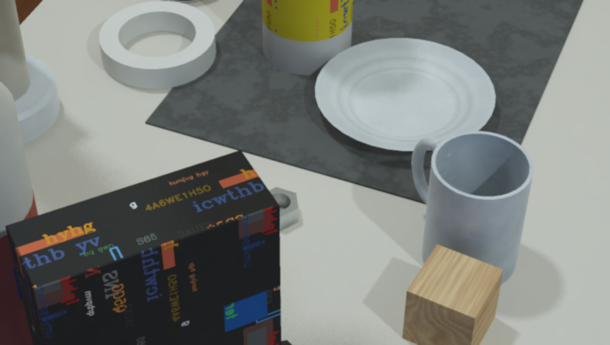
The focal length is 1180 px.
<question>For this photo, is the plate at (x=403, y=93) or the cube at (x=451, y=300) closer to the camera?</question>
<answer>The cube.</answer>
<question>Which of the mug at (x=471, y=215) and the surface at (x=560, y=3) is at the greater distance from the camera?</question>
<answer>The surface at (x=560, y=3).</answer>
<question>How much more distant from the viewpoint is the surface at (x=190, y=72) than the surface at (x=470, y=141)?</question>
<answer>0.196 meters.</answer>
<question>Going by depth from the camera, is the surface at (x=483, y=323) the nearer one relative to the surface at (x=234, y=70)? True or false?</question>
<answer>True.</answer>
<question>The surface at (x=324, y=75) is less than 2 meters from camera, true? True or false?</question>
<answer>True.</answer>
